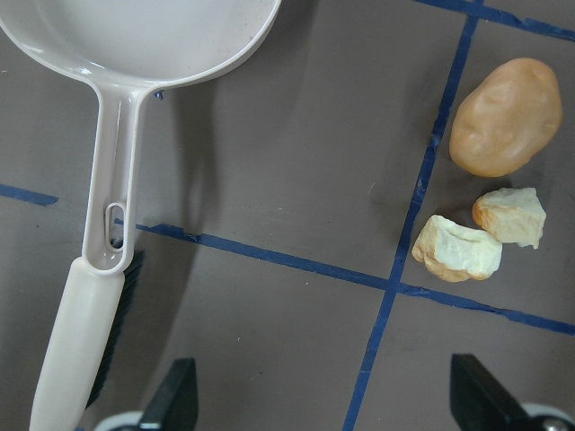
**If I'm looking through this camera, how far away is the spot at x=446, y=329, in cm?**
Approx. 37.6 cm

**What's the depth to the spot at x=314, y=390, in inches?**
Approx. 15.2 in

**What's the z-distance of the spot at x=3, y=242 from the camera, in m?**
Approx. 0.364 m

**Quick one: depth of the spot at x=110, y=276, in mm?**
Approx. 301 mm

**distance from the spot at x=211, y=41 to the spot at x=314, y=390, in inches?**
Approx. 12.5 in

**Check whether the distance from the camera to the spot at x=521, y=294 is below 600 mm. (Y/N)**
Y

